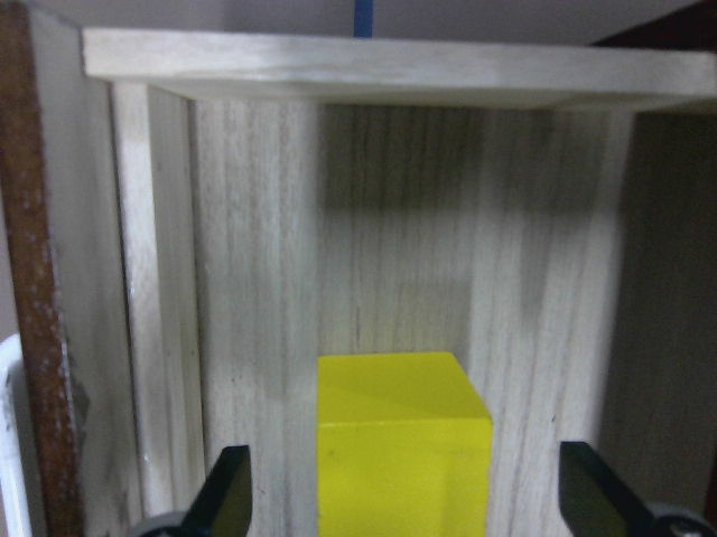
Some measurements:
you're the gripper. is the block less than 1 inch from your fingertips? yes
